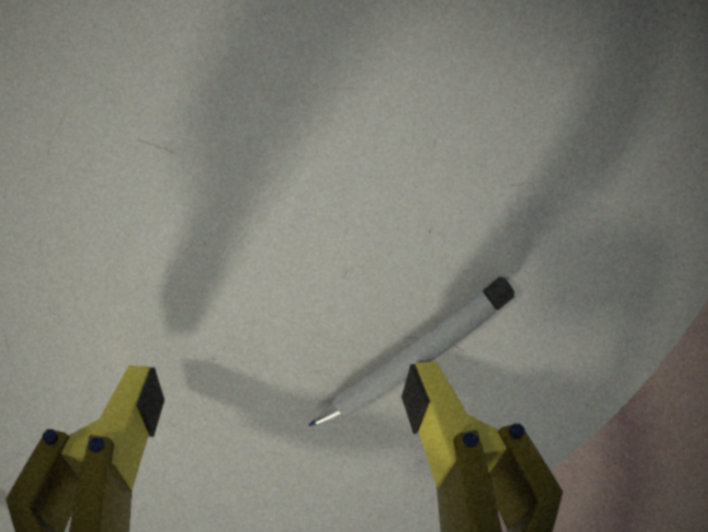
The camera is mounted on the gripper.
<question>Range to the pen @ (421, 351)?</question>
<answer>approx. 11.8 centimetres</answer>
<question>Range to the surface at (285, 527)?</question>
<answer>approx. 18.4 centimetres</answer>
<question>Range to the surface at (468, 303)?</question>
<answer>approx. 11.7 centimetres</answer>
<question>Range to the surface at (65, 419)?</question>
<answer>approx. 11.9 centimetres</answer>
<question>Range to the surface at (90, 127)?</question>
<answer>approx. 7.4 centimetres</answer>
<question>Range to the surface at (348, 166)?</question>
<answer>approx. 9.4 centimetres</answer>
